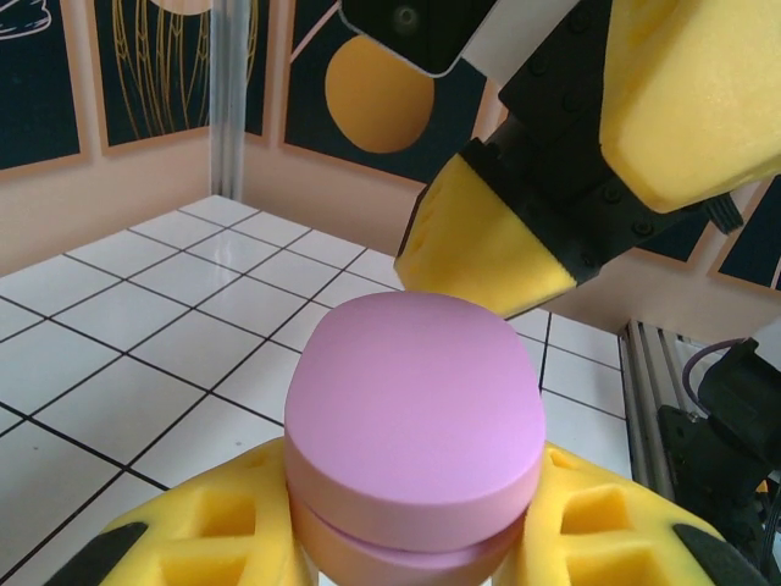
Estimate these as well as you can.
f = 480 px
Depth to the lilac-pink oval plastic charging case, please.

About 6cm from the camera.

Grasp planning: width of the lilac-pink oval plastic charging case?

4cm wide.

